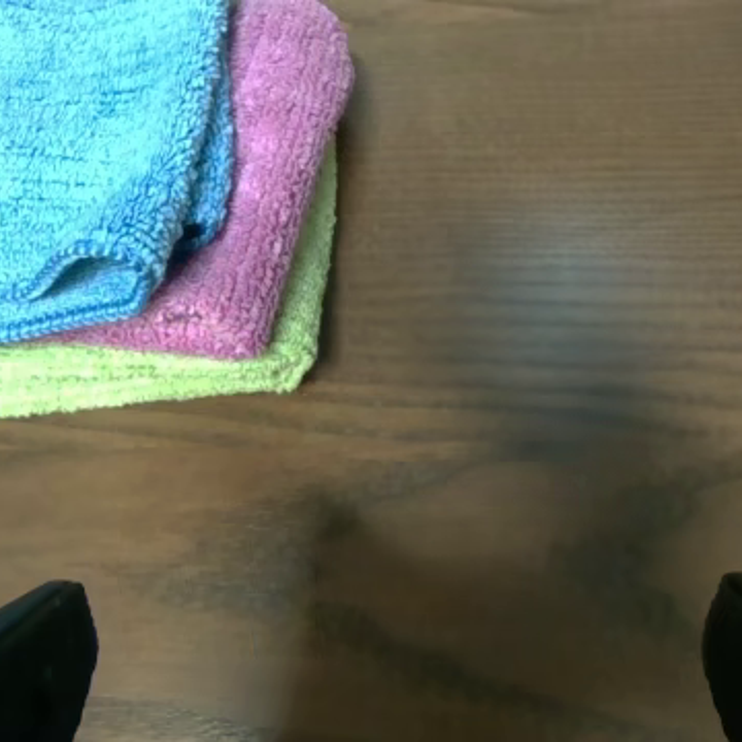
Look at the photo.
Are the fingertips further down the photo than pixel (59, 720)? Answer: no
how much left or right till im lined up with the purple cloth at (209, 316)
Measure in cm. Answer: left 4.4
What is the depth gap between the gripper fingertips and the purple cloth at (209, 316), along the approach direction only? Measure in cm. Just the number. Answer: 8.8
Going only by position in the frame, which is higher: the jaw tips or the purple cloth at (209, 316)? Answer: the purple cloth at (209, 316)
